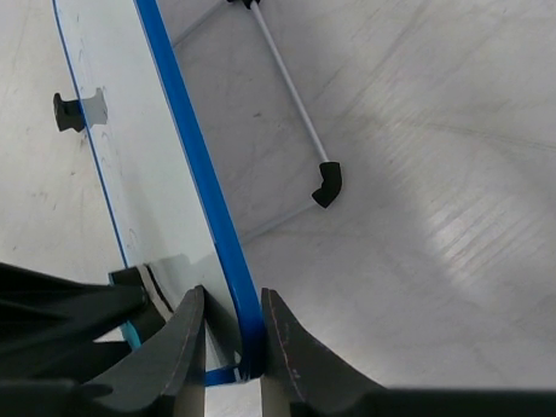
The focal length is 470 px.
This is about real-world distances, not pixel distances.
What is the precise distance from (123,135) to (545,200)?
19.0 centimetres

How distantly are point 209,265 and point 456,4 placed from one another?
7.79 inches

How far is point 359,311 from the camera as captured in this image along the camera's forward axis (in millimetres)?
253

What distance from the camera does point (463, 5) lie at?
0.246m

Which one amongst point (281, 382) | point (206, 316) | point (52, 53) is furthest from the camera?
point (52, 53)

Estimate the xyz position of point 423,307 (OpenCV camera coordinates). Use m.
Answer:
(0.072, 0.050, 0.239)

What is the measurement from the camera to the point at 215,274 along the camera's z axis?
0.402 ft

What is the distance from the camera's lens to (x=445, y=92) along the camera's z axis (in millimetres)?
245

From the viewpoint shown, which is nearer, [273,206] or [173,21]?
[273,206]

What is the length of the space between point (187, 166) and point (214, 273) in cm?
2.9

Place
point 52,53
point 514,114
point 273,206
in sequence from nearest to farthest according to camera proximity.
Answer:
point 514,114, point 273,206, point 52,53

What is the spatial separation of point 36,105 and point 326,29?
266 millimetres

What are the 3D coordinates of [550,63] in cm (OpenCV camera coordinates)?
(12.2, -6.5, 22.7)

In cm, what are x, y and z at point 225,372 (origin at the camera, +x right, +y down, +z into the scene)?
(-1.4, 4.5, 12.5)

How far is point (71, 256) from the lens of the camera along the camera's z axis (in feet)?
1.191

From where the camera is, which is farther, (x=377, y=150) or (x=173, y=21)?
(x=173, y=21)

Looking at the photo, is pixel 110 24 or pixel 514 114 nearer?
pixel 110 24

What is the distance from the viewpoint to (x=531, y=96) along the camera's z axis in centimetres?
22.8

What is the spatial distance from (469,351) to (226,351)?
0.489 feet

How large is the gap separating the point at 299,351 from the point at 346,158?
184mm

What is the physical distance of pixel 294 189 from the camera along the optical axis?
0.277 m

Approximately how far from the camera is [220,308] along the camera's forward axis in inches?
4.90

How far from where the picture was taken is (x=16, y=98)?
41.4 cm
